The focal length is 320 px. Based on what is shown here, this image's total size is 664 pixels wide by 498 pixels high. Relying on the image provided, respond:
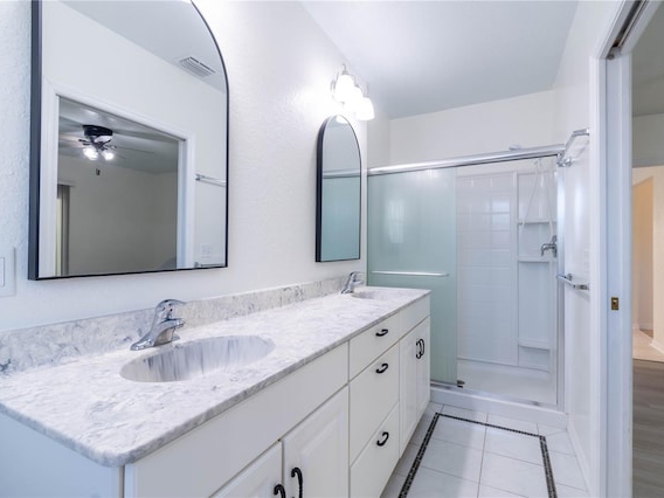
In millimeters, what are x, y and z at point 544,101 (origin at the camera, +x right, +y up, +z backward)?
(1790, 1245, -2654)

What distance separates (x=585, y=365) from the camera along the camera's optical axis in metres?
1.51

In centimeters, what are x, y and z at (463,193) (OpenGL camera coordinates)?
(125, 53, -301)

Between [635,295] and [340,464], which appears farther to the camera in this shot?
[635,295]

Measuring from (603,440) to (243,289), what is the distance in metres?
1.62

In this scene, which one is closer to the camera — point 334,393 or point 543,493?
point 334,393

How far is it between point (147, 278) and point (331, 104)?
5.26 ft

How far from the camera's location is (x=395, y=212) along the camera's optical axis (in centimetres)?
250

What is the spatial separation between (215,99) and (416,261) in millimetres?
1713

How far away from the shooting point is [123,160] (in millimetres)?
1002

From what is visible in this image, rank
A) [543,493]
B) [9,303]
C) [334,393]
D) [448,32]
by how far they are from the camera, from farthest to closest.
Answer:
[448,32]
[543,493]
[334,393]
[9,303]

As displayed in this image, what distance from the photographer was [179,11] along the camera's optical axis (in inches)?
45.7

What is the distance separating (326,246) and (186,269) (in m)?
0.98

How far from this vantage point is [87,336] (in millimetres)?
878

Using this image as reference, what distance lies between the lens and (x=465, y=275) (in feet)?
9.78

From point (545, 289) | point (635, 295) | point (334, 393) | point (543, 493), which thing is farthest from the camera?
point (635, 295)

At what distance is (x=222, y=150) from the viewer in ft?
4.30

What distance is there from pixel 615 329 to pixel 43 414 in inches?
70.1

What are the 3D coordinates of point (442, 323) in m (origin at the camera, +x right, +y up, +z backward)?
(0.81, -0.54, -2.33)

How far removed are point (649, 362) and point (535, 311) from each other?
1.46 metres

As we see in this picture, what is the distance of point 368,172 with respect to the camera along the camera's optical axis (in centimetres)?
262

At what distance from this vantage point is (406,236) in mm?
2452
